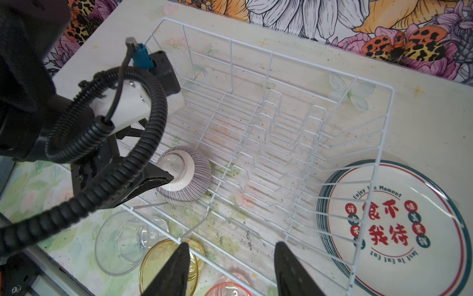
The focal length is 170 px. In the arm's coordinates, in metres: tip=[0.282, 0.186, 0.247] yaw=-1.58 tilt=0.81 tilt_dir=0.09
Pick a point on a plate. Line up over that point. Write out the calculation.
Plate: at (416, 244)
Spot straight below the gripper: (242, 227)
Gap right in the image ≈ 0.273 m
Gap up in the image ≈ -0.019 m
Image right, in the arm's axes = (cos(yaw), sin(yaw)) = (cos(-1.58), sin(-1.58)) = (-0.009, -1.000)
Image up, in the arm's axes = (-sin(yaw), cos(yaw)) = (1.000, -0.009)
Move = gap right × image right + gap up × image up = 0.273 × (-0.009, -1.000) + (-0.019) × (1.000, -0.009) = (-0.021, -0.273) m
Goal = tip + move = (0.282, 0.186) + (-0.021, -0.273) = (0.261, -0.087) m
Length of the move = √((-0.021)² + (-0.273)²) = 0.274 m
Lined up before the move (within 0.02 m)? 0.274 ≥ 0.02, so no
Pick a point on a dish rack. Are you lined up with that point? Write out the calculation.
Dish rack: at (278, 133)
Spot straight below the gripper: (242, 227)
Gap right in the image ≈ 0.084 m
Gap up in the image ≈ 0.184 m
Image right, in the arm's axes = (cos(yaw), sin(yaw)) = (cos(-1.58), sin(-1.58)) = (-0.009, -1.000)
Image up, in the arm's axes = (-sin(yaw), cos(yaw)) = (1.000, -0.009)
Move = gap right × image right + gap up × image up = 0.084 × (-0.009, -1.000) + 0.184 × (1.000, -0.009) = (0.183, -0.086) m
Goal = tip + move = (0.282, 0.186) + (0.183, -0.086) = (0.465, 0.100) m
Length of the move = √(0.183² + (-0.086)²) = 0.202 m
Lined up (within 0.02 m)? 0.202 ≥ 0.02, so no
